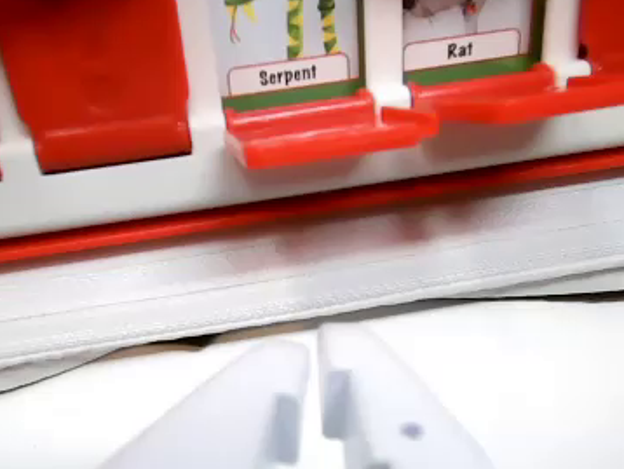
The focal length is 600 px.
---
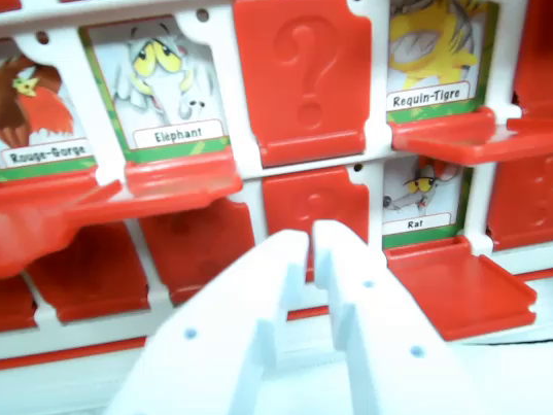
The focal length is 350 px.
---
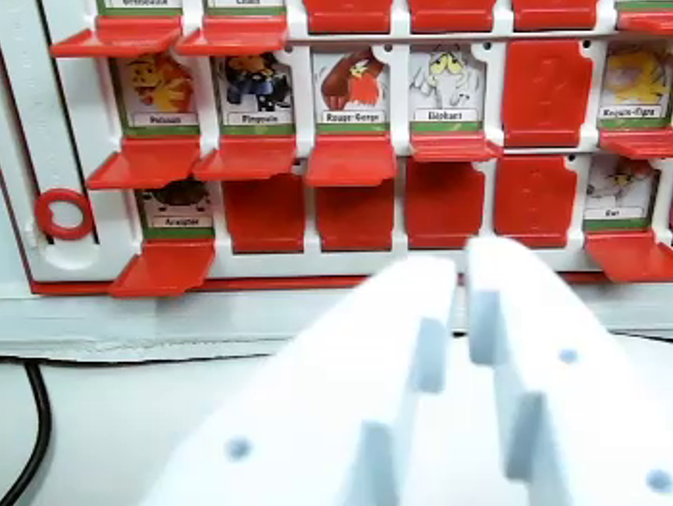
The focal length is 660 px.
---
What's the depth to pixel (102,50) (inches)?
7.5 inches.
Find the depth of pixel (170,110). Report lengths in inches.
9.0 inches.
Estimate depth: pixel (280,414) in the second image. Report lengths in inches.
4.9 inches.
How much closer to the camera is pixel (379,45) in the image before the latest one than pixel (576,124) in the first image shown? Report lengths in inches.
1.6 inches.
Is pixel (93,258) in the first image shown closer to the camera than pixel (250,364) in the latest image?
Yes.
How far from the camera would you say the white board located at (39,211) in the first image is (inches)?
4.0 inches.
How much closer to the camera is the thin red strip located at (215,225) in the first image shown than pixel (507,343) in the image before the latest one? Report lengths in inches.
0.9 inches.
